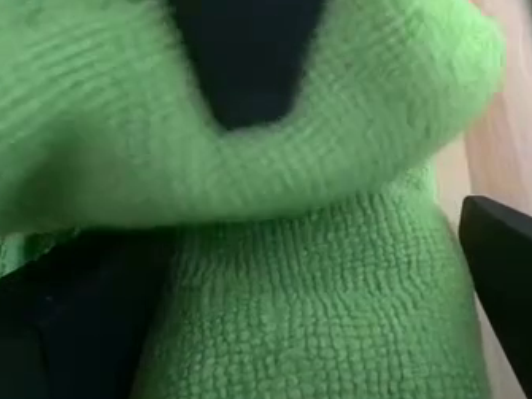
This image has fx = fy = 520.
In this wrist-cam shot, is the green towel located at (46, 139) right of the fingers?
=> no
